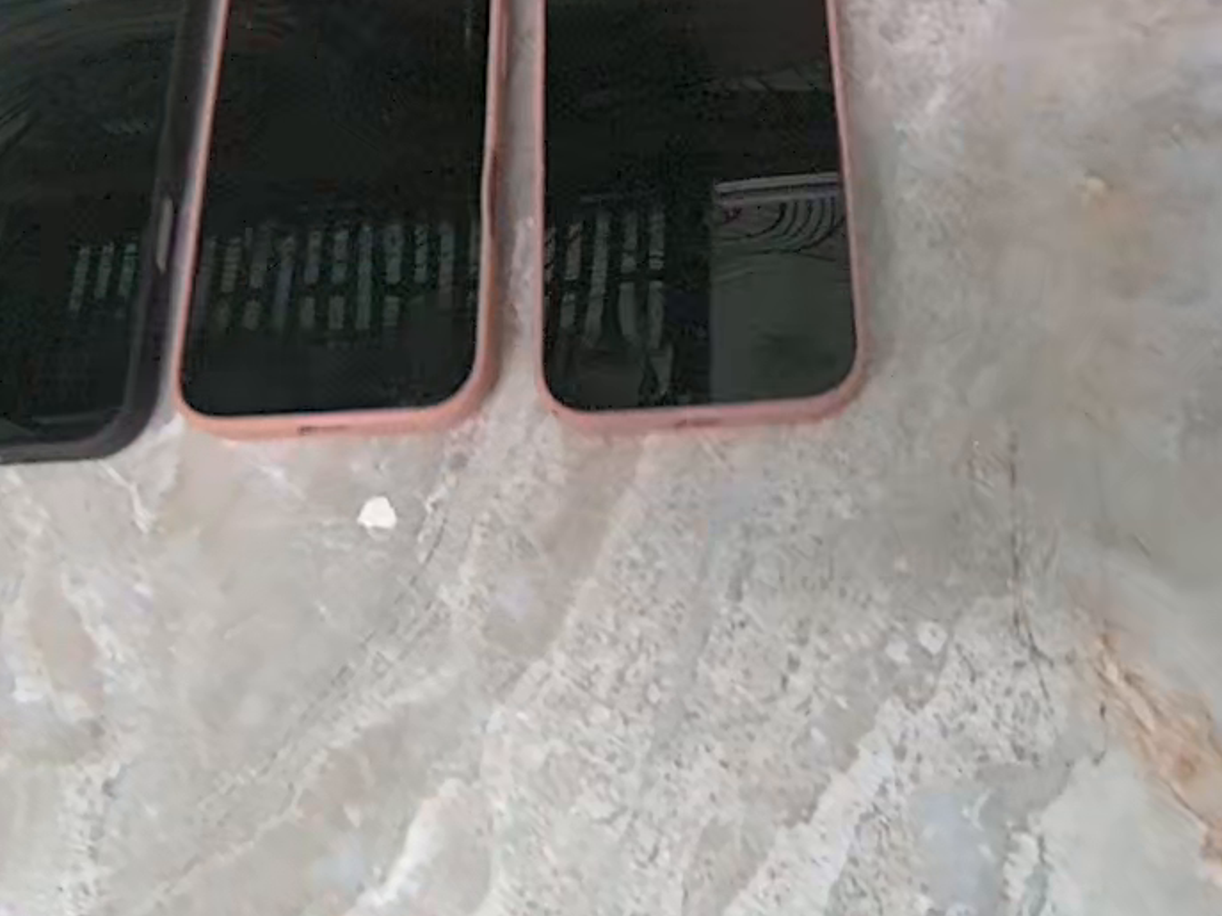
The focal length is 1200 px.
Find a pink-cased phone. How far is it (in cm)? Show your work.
Pixel: (344, 139)
Opposite edges: (203, 138), (498, 149)
Apparent span = √((498 - 203)² + (149 - 138)²) = 295 px
Physical span ≈ 7.4 cm
Depth = focal length · physical span / apparent span = 1200 · 7.4 / 295 = 30.1 cm
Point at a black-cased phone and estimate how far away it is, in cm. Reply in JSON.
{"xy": [24, 175], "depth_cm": 29.8}
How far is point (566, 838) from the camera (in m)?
0.240
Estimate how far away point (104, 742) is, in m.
0.256
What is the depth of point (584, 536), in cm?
26.2
